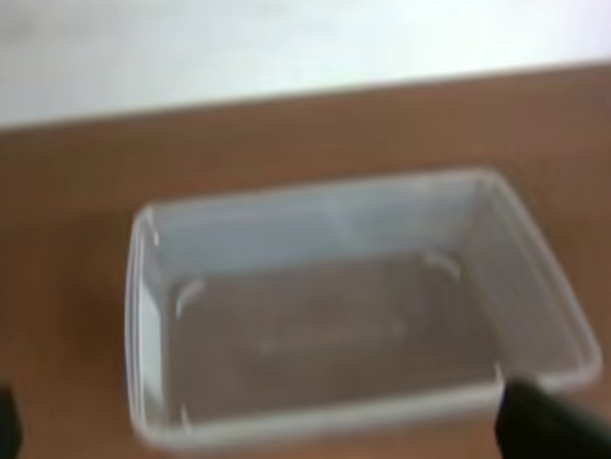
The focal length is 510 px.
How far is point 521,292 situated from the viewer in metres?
0.43

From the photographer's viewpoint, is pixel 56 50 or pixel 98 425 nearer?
pixel 98 425

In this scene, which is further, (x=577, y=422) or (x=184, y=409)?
(x=184, y=409)

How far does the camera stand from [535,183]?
581 millimetres

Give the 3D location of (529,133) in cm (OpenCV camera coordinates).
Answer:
(26.7, -11.5, 63.0)

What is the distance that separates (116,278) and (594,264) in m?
0.47

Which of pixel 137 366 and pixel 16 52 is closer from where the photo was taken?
pixel 137 366

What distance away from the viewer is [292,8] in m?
0.56

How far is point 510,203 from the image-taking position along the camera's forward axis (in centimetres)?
43.1

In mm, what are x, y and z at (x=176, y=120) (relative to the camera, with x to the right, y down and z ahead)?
(-158, -133, 608)

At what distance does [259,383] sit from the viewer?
425 millimetres

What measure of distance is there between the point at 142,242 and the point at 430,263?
0.913 feet

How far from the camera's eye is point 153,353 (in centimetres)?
38.0

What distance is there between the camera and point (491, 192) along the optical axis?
0.45 m

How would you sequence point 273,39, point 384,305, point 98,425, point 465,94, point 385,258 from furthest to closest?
point 465,94
point 273,39
point 385,258
point 384,305
point 98,425

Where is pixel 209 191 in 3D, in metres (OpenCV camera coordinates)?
(-0.105, -0.042, 0.546)

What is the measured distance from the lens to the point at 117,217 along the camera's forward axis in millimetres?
516

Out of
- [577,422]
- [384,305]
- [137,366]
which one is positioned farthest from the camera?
[384,305]

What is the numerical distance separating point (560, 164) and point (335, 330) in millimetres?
342

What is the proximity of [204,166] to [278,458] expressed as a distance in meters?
0.32

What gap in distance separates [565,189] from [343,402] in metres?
0.35

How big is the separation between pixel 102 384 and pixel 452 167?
1.410ft

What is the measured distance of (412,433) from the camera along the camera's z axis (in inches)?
16.16
